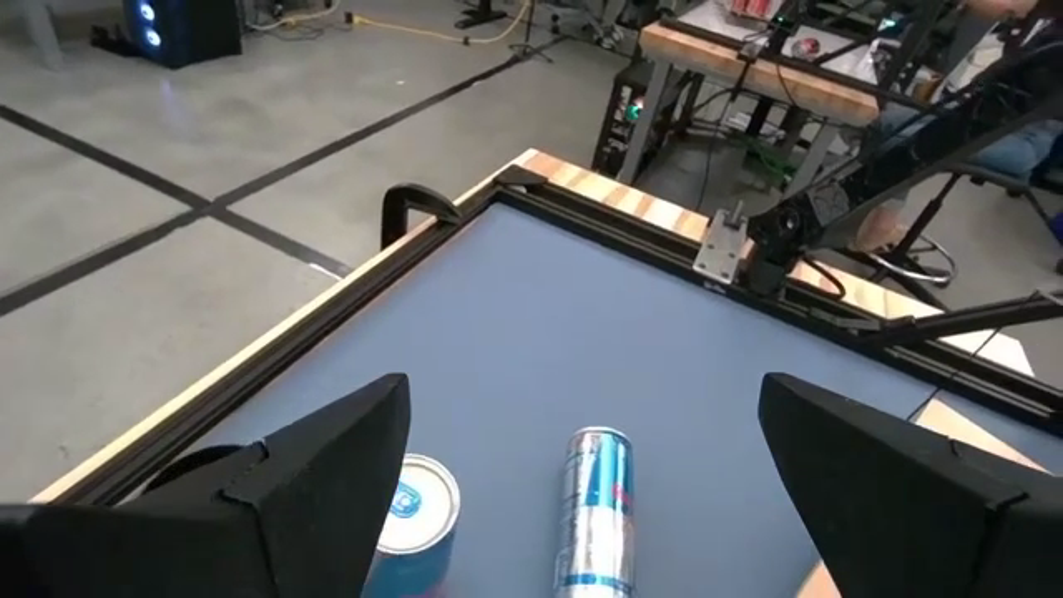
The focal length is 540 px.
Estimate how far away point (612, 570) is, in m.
0.336
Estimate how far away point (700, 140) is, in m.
3.049
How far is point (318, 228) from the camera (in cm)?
190.1
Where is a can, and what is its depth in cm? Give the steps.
Location: (595, 555)
Edge pixels: (562, 512), (631, 512)
Apparent span = 631 − 562 = 69 px
Physical span ≈ 4.8 cm
Distance from the camera = focal length × physical span ÷ apparent span = 540 × 4.8 ÷ 69 = 37.6 cm
